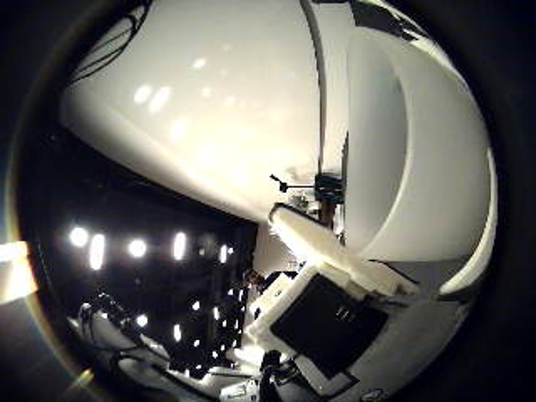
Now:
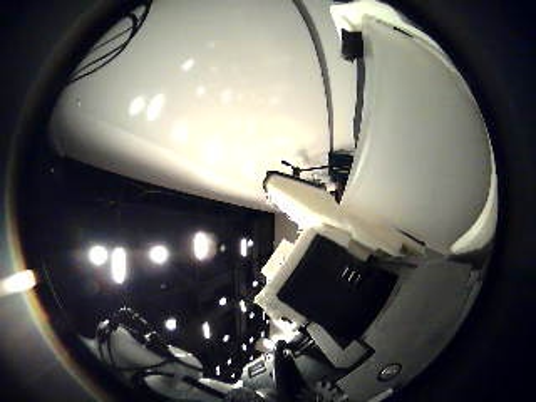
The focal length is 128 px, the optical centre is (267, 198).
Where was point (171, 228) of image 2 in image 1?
[154, 223]
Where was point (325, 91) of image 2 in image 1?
[320, 112]
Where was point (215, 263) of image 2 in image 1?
[192, 266]
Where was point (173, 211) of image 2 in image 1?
[158, 207]
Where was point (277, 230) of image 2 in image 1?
[259, 241]
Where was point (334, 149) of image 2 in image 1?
[322, 171]
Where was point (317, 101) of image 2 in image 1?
[312, 124]
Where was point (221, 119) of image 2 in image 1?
[221, 127]
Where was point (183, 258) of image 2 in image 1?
[161, 256]
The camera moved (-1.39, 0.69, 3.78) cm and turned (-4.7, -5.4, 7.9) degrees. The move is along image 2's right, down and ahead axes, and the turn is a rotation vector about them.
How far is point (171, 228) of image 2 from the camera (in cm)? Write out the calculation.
Match in image 1: (154, 223)
Lens distortion: too large to triangulate
Estimated depth ≈ 282.9 cm
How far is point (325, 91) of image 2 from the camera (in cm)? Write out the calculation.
Match in image 1: (320, 112)
Lens distortion: too large to triangulate
Estimated depth ≈ 46.1 cm
